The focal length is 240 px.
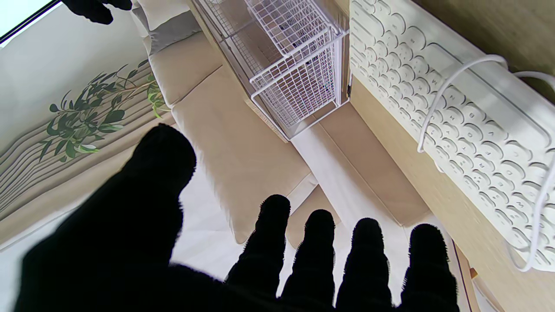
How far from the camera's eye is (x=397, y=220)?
49.0 centimetres

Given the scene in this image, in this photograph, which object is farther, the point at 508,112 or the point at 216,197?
the point at 216,197

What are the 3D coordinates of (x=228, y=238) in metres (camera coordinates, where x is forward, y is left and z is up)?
(0.525, 0.121, -0.180)

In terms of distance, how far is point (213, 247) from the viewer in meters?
0.518

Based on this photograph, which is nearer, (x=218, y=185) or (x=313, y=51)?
(x=313, y=51)

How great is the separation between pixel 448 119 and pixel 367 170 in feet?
0.986

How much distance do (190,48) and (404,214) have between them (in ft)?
2.273

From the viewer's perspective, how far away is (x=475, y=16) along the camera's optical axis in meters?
0.152

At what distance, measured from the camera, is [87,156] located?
0.620 metres

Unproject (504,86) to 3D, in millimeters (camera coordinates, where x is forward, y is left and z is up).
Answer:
(156, -148, 48)

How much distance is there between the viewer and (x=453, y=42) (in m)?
0.174

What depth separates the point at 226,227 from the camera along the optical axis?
0.533m

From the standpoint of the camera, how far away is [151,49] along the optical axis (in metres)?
0.699

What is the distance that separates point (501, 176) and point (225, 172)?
486 millimetres

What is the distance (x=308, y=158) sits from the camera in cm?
54.5

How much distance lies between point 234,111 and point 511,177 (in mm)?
529

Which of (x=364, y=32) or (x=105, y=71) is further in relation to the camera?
(x=105, y=71)
